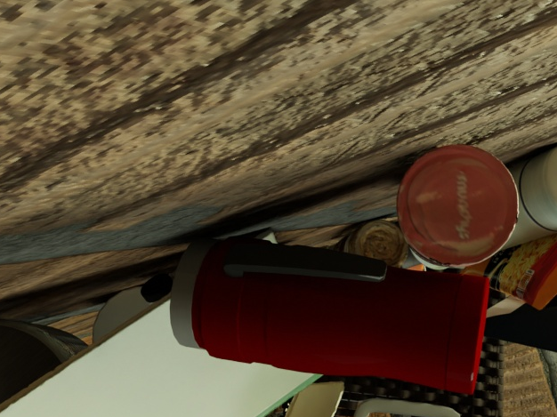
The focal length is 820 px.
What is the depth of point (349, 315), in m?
0.491
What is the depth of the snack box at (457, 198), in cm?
53.2
